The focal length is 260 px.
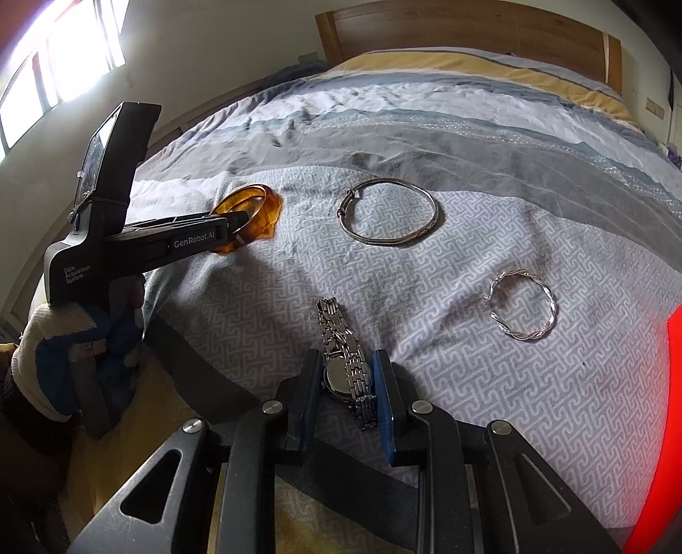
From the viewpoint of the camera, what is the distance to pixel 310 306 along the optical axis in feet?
0.44

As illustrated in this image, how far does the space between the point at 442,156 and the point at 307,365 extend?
214mm

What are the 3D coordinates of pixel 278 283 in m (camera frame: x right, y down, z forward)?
(-0.039, -0.004, 0.146)

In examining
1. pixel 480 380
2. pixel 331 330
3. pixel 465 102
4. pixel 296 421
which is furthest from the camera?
pixel 465 102

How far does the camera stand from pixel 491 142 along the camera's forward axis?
0.739 ft

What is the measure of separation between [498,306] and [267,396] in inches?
4.51

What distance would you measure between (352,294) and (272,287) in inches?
1.83

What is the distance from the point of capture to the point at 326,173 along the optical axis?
209 mm

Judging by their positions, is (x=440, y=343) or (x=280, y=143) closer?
(x=440, y=343)

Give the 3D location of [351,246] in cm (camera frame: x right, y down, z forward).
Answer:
(0.2, -2.6, 15.5)

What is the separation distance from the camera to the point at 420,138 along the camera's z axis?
24.4cm

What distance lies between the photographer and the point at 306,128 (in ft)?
1.16

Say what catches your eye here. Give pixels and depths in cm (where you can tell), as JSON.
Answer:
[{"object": "window", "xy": [51, 64]}, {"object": "silver watch", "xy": [348, 367], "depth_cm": 10.7}, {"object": "silver bangle", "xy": [388, 211]}, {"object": "twisted silver bracelet", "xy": [522, 311]}]

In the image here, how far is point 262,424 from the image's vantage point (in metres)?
0.07

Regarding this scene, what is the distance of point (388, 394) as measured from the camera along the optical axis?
8.3cm

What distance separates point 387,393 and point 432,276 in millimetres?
70

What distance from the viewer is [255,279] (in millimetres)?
151

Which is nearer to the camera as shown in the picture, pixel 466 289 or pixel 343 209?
pixel 466 289
